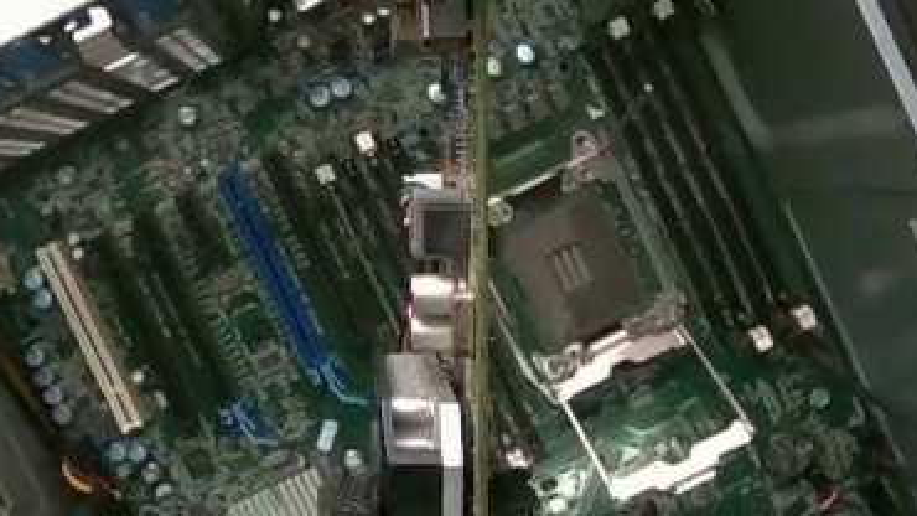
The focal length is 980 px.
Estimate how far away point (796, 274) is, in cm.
42.1
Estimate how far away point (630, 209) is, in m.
0.422
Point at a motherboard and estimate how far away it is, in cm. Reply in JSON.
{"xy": [204, 261], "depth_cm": 42.4}
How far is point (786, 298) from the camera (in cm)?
41.8
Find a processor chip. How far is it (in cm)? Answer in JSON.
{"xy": [566, 259], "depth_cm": 42.2}
